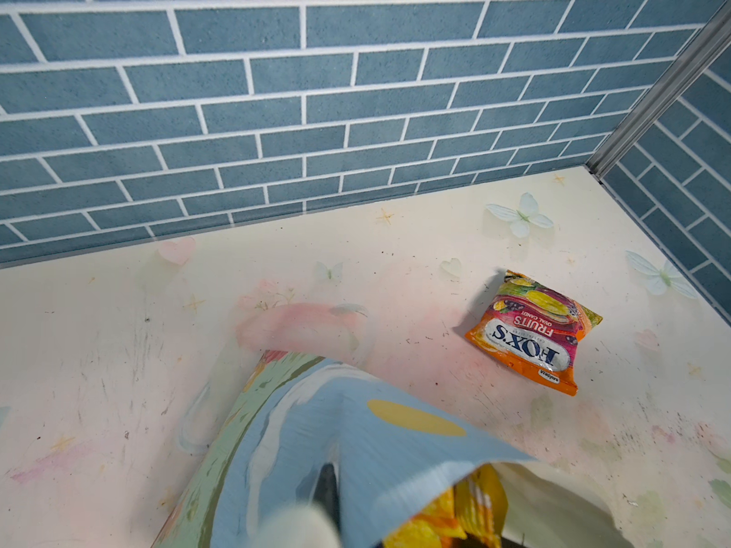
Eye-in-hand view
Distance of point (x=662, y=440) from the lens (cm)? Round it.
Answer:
The depth is 42 centimetres.
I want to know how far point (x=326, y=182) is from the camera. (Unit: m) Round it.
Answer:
Approximately 0.52 metres.
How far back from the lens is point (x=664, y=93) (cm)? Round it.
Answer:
Estimated at 62 centimetres.
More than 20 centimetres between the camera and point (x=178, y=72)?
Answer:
Yes.
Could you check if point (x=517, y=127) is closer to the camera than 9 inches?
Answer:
No.
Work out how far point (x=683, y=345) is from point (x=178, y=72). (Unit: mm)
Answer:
Around 757 millimetres, point to point.
